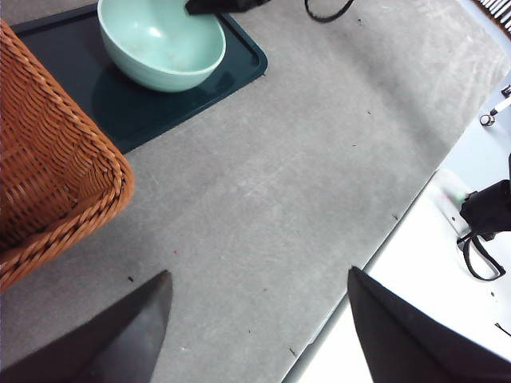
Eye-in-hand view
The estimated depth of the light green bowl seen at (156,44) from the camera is 16 inches.
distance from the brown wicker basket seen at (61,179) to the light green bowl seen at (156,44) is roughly 8 inches
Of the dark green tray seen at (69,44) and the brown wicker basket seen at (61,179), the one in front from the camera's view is the brown wicker basket.
